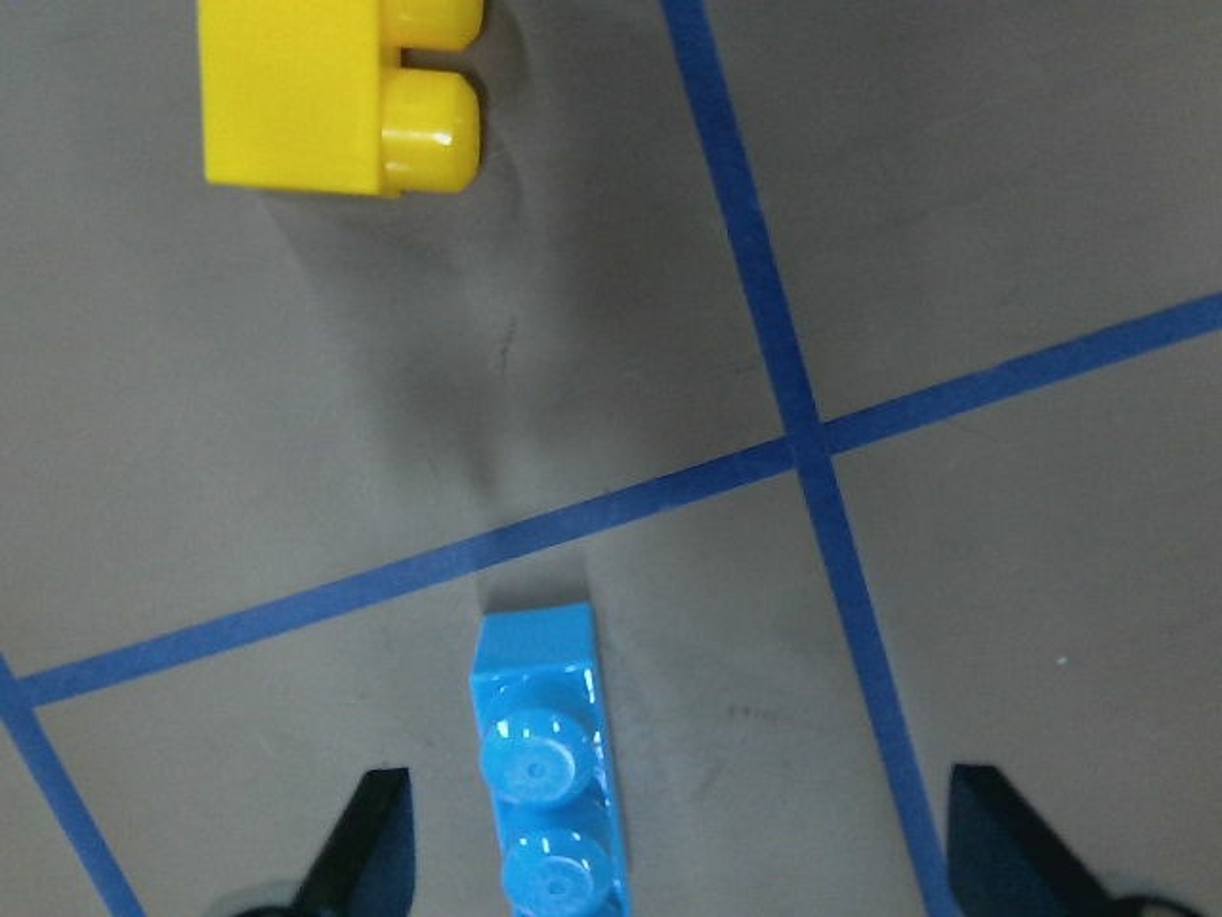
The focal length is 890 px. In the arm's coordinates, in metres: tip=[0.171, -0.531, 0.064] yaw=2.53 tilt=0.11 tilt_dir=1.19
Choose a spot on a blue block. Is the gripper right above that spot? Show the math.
Blue block: at (537, 686)
Going straight down, the gripper lands at: (653, 595)
Offset right in the picture ≈ -0.030 m
Offset up in the picture ≈ -0.008 m
Picture right, in the arm's axes = (cos(yaw), sin(yaw)) = (cos(2.53), sin(2.53)) = (-0.819, 0.574)
Picture up, in the arm's axes = (-sin(yaw), cos(yaw)) = (-0.574, -0.819)
Move = offset right × picture right + offset up × picture up = -0.030 × (-0.819, 0.574) + (-0.008) × (-0.574, -0.819) = (0.029, -0.011) m
Target = tip + move = (0.171, -0.531) + (0.029, -0.011) = (0.200, -0.542) m
Length of the move = √(0.029² + (-0.011)²) = 0.031 m
Lined up (within 0.02 m)? 0.031 ≥ 0.02, so no
